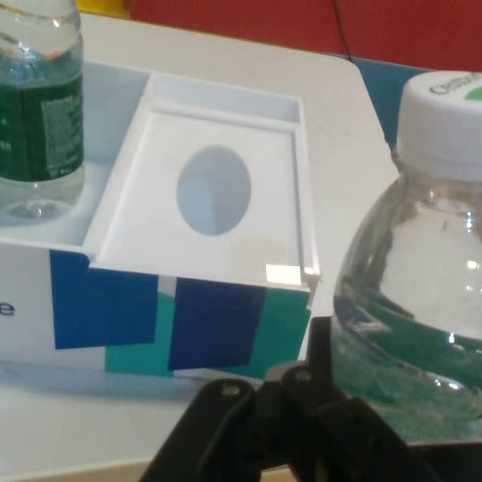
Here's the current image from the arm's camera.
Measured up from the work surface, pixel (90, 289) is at 58 millimeters.
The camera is 263 millimeters above the work surface.
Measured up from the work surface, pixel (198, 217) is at 67 millimeters.
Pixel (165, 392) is 0 millimeters above the work surface.
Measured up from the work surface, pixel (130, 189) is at 73 millimeters.
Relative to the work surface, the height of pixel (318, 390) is 161 millimeters.
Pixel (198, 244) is 73 millimeters above the work surface.
